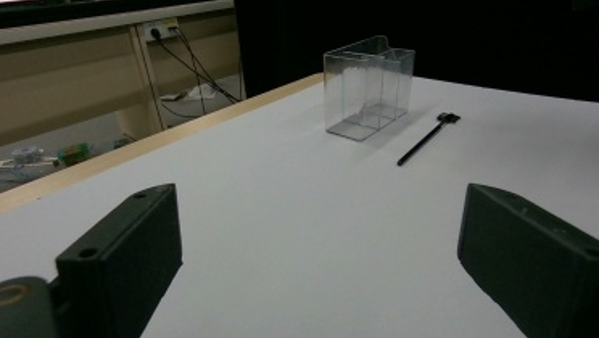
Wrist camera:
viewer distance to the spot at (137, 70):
159 cm
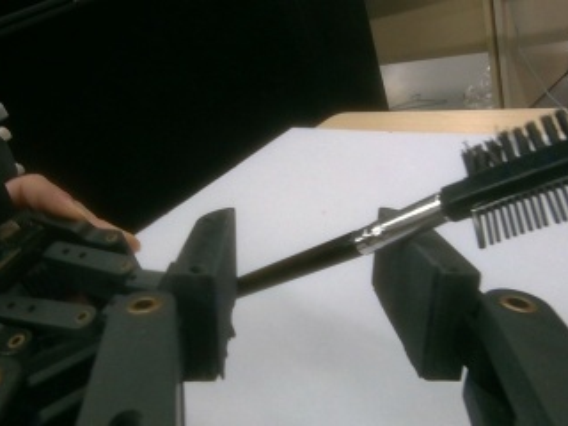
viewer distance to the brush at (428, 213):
8 cm
